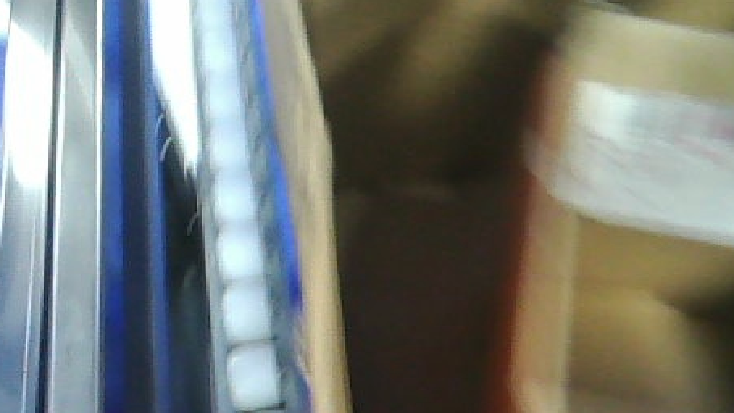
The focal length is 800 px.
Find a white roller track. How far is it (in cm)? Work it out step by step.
Location: (249, 399)
Endpoints: (225, 354), (280, 349)
Size in the image = sqrt((280 - 225)**2 + (354 - 349)**2) = 55 px
Actual size ~ 2.5 cm
Depth = focal length * actual size / size in the image = 800 * 2.5 / 55 = 36.4 cm
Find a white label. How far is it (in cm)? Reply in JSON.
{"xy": [707, 158], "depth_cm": 22.6}
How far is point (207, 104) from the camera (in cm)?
46.4
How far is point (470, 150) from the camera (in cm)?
41.2
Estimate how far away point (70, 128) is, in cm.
44.2
